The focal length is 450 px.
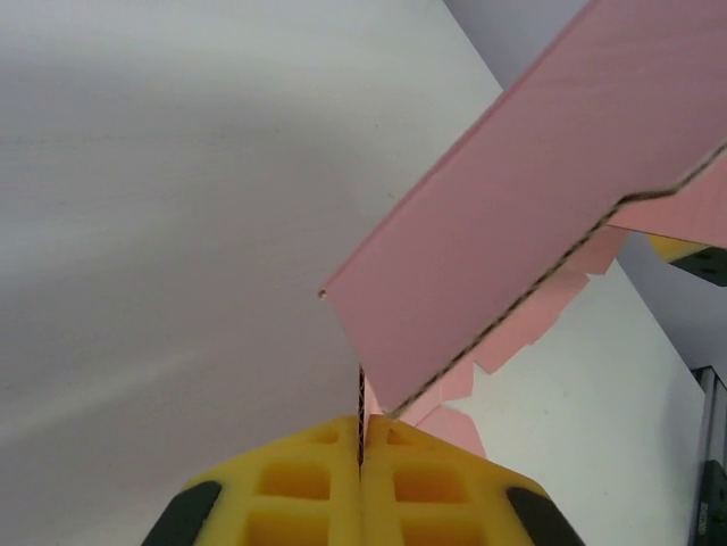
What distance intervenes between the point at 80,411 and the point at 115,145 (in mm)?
127

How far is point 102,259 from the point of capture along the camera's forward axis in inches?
7.35

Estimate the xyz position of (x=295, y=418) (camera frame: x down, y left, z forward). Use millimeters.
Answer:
(68, 30, 208)

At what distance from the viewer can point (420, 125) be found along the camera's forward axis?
0.427 meters

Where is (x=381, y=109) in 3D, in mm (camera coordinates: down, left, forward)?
(-144, -19, 394)

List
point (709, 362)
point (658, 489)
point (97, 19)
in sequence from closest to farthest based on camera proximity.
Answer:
point (97, 19), point (658, 489), point (709, 362)

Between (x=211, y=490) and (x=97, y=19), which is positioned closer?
(x=211, y=490)

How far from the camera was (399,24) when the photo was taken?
0.509m

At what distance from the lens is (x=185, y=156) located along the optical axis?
0.785 feet

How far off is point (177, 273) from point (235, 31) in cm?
20.6

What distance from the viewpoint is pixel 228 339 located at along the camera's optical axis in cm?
20.5

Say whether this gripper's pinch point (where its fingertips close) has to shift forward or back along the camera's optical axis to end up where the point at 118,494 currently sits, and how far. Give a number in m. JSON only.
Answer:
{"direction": "forward", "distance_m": 0.060}

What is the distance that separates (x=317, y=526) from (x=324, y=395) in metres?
0.169

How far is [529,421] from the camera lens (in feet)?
1.039

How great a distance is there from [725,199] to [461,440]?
0.612 feet

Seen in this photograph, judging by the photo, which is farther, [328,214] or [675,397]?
[675,397]

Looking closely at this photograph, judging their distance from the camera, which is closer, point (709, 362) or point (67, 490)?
point (67, 490)

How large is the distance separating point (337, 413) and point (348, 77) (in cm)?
28.7

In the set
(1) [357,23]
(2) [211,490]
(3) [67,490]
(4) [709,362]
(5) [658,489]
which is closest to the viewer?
(2) [211,490]

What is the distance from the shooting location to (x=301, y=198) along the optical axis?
0.280 m

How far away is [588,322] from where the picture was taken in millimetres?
453

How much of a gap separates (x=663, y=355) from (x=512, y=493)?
60.1 centimetres

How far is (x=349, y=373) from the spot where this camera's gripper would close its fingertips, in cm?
14.8

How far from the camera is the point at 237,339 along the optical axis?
0.208 m

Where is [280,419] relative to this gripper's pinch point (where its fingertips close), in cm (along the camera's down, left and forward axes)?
(3.2, 3.8, 11.0)

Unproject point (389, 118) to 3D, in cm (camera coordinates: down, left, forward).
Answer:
(-13.7, -2.6, 39.5)

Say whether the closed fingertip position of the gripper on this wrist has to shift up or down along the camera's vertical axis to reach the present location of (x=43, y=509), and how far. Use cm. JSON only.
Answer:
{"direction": "down", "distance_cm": 4.0}
